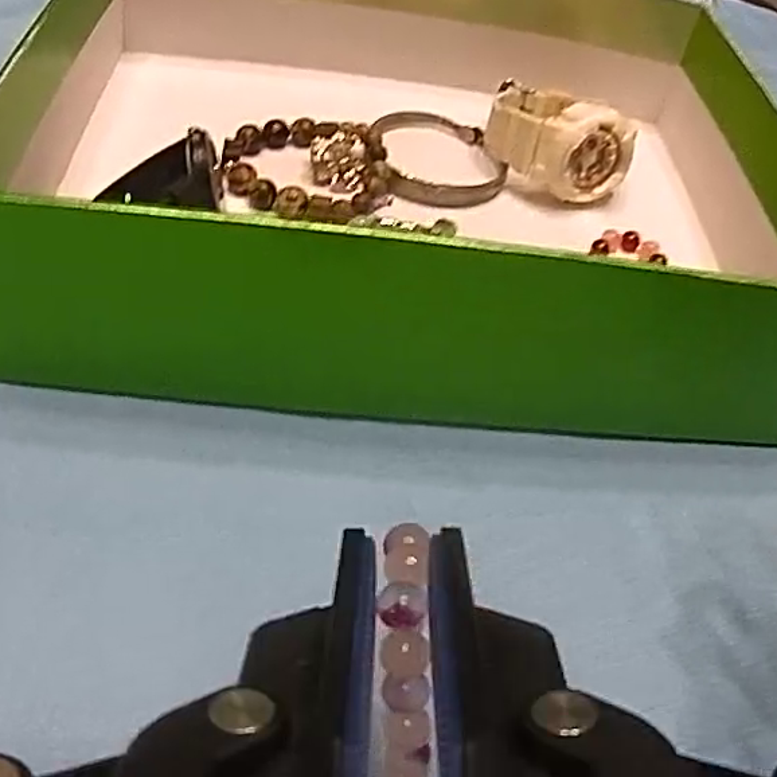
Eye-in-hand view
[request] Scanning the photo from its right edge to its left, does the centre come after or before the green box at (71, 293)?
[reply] before
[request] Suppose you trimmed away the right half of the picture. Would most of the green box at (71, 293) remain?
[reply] yes
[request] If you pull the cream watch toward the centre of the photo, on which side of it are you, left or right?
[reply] left
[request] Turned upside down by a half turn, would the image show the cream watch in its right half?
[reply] no
